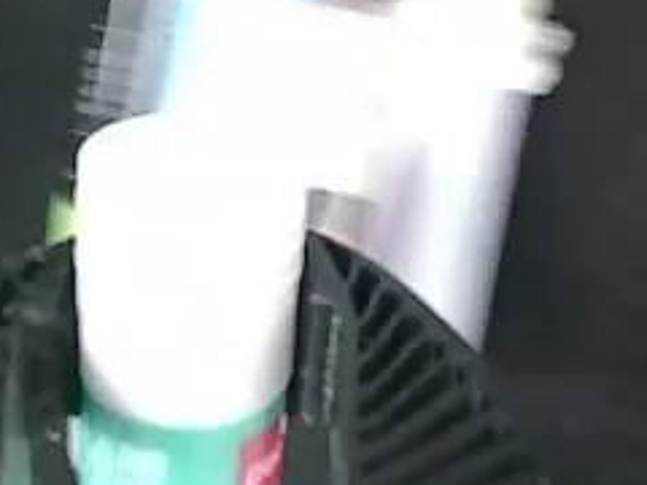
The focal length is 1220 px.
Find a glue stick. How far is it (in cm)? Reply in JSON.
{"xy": [187, 198], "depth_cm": 11.4}
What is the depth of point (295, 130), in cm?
16.6
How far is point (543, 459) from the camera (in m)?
0.099
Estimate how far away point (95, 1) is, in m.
0.161
